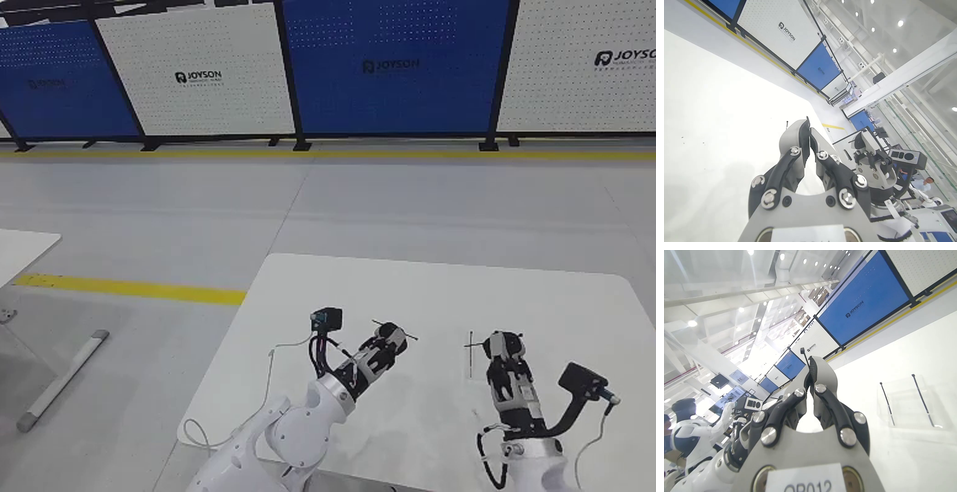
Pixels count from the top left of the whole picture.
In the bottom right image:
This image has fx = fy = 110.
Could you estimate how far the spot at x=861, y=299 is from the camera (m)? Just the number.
1.93
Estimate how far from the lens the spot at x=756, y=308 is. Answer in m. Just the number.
6.27
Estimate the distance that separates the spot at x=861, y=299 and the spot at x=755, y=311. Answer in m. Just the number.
6.64
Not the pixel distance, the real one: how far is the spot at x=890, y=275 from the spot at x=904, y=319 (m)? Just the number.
0.71
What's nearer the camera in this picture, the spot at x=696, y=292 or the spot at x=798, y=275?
spot at x=696, y=292
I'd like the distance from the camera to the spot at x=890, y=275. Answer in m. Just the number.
1.60
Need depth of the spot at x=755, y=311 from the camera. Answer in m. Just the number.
6.35
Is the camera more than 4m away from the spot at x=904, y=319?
No.
